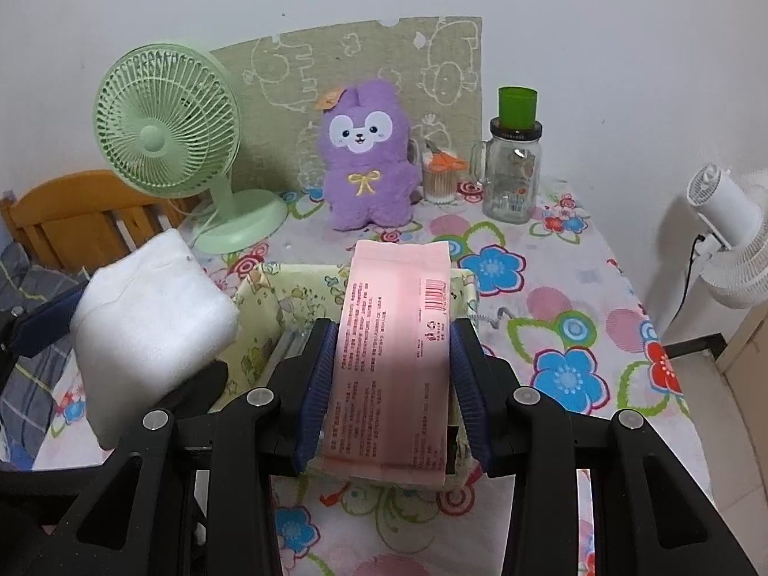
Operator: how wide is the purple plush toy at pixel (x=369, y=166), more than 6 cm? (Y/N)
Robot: Y
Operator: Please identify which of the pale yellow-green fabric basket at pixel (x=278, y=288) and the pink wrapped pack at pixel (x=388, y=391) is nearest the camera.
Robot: the pink wrapped pack
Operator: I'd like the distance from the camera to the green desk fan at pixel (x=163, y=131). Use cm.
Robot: 34.0 cm
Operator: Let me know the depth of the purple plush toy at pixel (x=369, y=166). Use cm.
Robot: 47.6 cm
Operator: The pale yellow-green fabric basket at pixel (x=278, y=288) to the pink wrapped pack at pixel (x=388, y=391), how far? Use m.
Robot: 0.232 m
